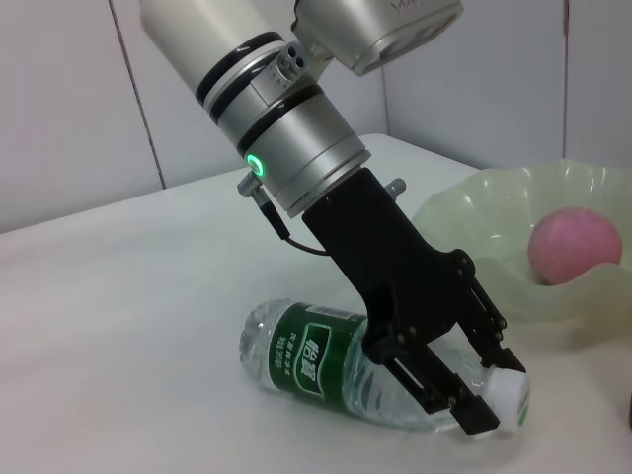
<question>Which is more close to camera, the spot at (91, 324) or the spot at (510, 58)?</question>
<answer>The spot at (91, 324)</answer>
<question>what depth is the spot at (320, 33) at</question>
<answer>11.4 inches</answer>
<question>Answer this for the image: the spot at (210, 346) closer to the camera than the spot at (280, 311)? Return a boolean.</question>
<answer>False</answer>
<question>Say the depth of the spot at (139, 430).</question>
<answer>15.8 inches</answer>
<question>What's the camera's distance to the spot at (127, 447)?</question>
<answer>15.3 inches</answer>
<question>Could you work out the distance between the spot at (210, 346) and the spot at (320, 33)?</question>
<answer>11.0 inches</answer>
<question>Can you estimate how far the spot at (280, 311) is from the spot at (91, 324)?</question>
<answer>8.9 inches</answer>
